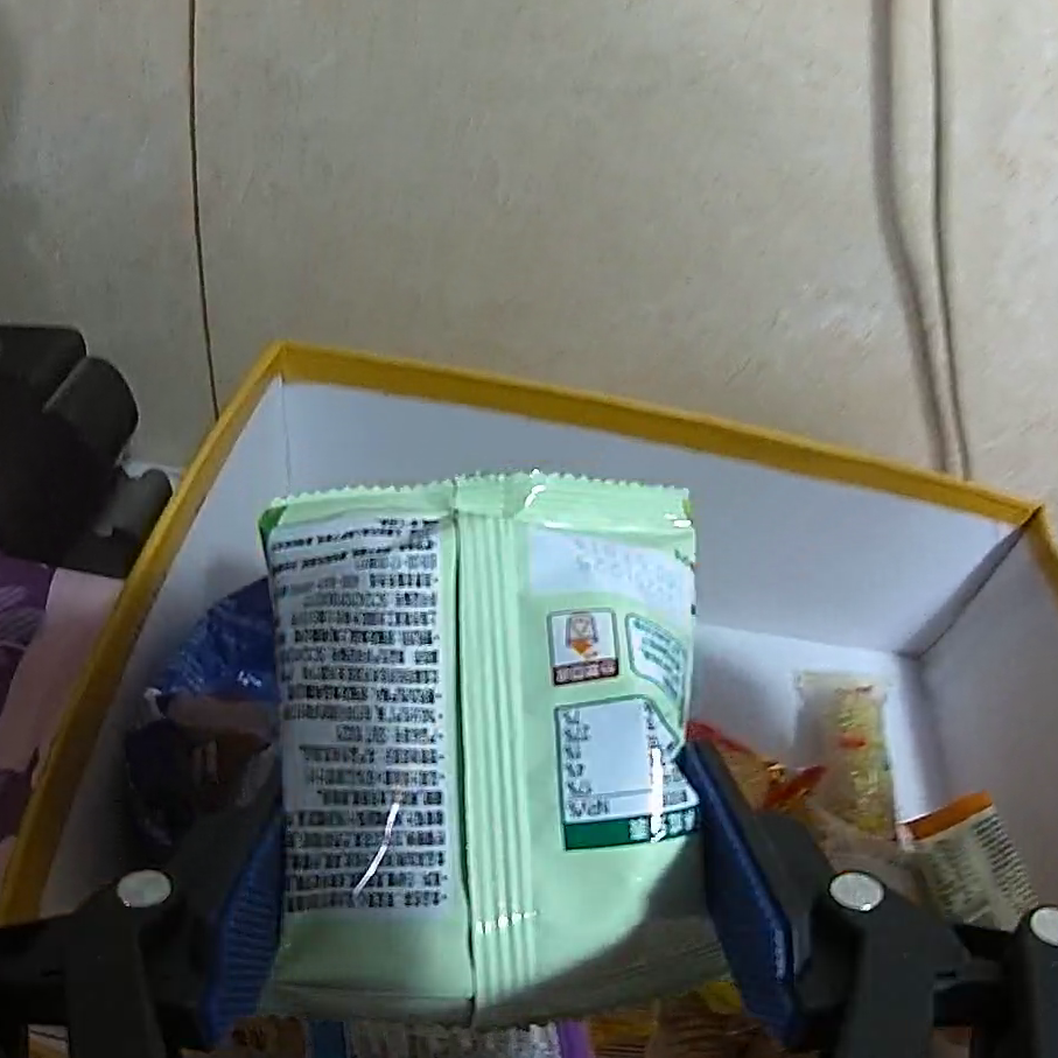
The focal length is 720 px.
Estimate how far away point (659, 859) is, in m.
0.10
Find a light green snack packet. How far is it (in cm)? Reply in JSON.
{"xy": [487, 859], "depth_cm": 9.7}
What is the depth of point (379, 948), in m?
0.09
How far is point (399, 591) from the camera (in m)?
0.11
